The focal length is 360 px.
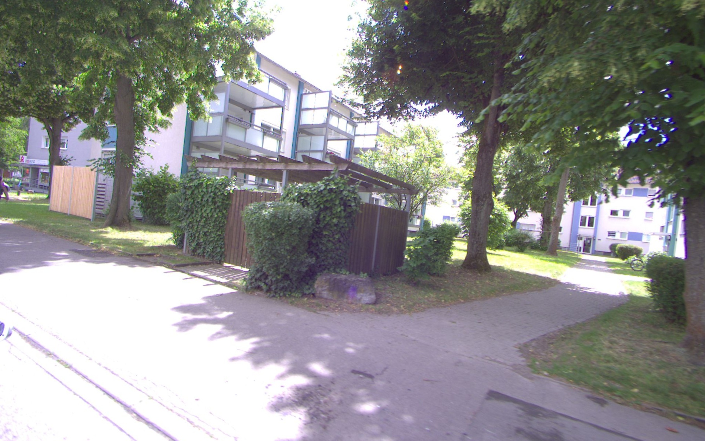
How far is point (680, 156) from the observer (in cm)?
422

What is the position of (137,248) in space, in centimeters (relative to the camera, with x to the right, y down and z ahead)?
(-542, 44, 905)

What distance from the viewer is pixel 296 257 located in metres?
6.02

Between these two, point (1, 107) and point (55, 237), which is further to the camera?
point (1, 107)

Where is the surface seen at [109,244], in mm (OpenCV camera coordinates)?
(-6205, 346, 9190)

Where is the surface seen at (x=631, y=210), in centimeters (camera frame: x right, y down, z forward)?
(3437, -238, 4488)

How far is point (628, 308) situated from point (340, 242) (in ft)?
22.7

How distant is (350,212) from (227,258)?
333 cm

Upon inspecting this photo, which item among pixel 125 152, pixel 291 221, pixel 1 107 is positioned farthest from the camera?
pixel 1 107

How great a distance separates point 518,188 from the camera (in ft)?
109

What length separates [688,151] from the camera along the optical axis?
3960 mm

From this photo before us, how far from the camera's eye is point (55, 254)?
7.55 metres

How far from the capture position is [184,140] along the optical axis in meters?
17.3

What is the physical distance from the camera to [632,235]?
44.7 meters

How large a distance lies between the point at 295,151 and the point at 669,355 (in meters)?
21.7

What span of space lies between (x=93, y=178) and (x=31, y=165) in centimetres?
3458

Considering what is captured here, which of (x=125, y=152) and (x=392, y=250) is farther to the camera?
(x=125, y=152)

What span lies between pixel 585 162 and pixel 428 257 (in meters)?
3.79

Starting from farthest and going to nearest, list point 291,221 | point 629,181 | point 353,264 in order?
point 353,264 → point 291,221 → point 629,181

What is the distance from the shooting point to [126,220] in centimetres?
1224

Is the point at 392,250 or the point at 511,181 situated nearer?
the point at 392,250

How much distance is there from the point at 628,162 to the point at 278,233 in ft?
15.8

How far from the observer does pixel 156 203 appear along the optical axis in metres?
14.2
